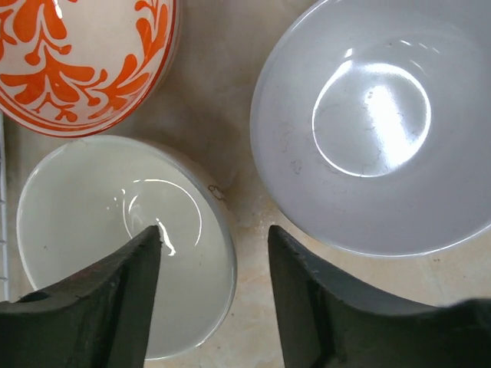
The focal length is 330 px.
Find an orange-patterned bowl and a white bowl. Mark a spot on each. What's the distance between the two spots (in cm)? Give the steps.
Orange-patterned bowl: pixel (68, 57), depth ≈ 19.0 cm
White bowl: pixel (111, 185), depth ≈ 20.4 cm
Difference across the image ≈ 7.7 cm
Depth difference = 20.4 - 19.0 = 1.4 cm
Total distance = √(difference across the image² + depth difference²) = √(7.7² + 1.4²) = 7.8 cm
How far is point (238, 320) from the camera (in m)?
0.23
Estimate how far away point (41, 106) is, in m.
0.17
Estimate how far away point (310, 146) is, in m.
0.19
